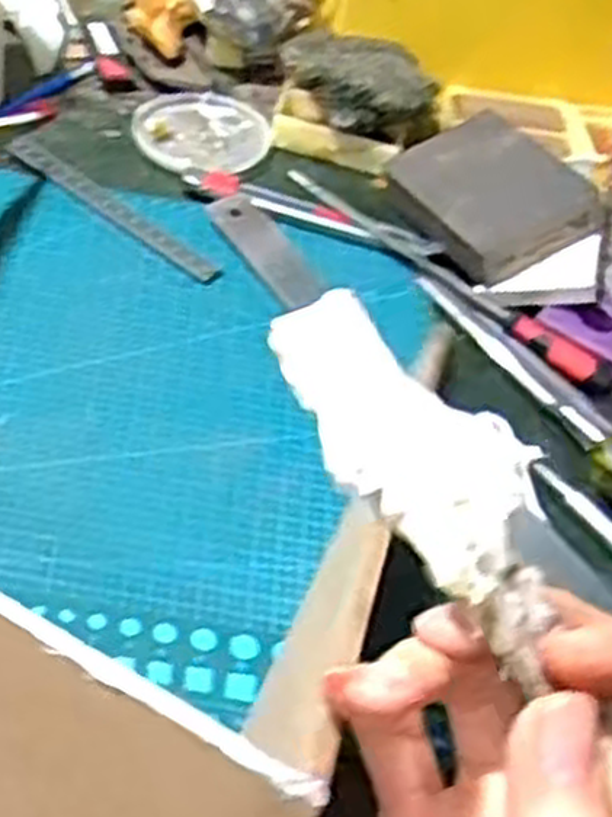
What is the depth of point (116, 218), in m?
0.581
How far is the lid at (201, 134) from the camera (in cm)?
63.9
